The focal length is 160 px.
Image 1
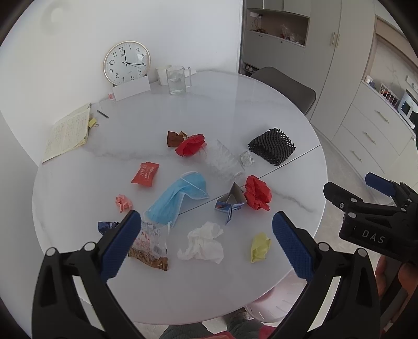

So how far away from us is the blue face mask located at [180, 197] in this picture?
327 mm
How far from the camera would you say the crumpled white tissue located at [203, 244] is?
298 mm
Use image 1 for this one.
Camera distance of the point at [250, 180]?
346 mm
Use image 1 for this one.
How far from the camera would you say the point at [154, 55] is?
686 mm
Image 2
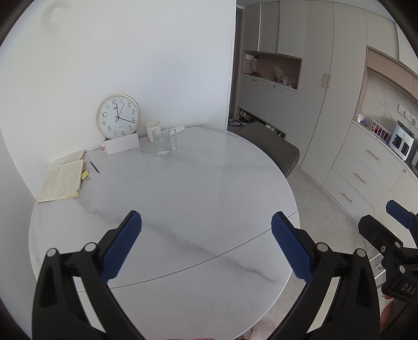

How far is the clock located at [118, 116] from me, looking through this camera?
749 mm
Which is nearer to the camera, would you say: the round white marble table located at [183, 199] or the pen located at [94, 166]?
the round white marble table
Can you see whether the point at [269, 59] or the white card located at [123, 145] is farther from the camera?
the point at [269, 59]
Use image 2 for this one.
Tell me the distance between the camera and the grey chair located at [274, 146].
805 mm
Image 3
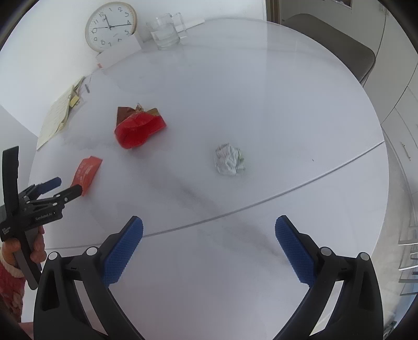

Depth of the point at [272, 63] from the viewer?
282 mm
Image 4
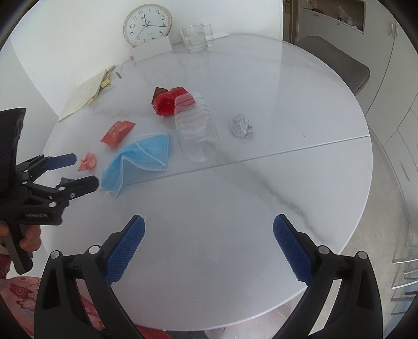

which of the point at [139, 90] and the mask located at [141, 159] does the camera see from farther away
the point at [139, 90]
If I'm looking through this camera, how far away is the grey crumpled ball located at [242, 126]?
256 mm
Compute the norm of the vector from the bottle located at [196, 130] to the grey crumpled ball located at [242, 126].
83 mm
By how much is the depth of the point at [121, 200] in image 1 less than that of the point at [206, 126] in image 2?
709 mm
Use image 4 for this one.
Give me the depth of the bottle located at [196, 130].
220 mm
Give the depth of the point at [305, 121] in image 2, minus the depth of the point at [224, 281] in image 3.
1485 mm
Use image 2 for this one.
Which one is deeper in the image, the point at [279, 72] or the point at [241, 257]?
the point at [279, 72]
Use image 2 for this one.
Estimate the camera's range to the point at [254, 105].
2397 mm
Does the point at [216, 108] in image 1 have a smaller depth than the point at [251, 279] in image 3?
no
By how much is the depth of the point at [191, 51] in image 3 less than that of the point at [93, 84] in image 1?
266 mm
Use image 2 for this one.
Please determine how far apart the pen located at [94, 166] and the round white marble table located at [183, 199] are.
517 mm
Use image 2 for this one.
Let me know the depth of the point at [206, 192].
600 mm
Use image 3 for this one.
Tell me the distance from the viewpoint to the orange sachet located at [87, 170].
242 mm
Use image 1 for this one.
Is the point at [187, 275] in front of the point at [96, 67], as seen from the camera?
yes
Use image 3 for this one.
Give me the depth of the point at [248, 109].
240 mm
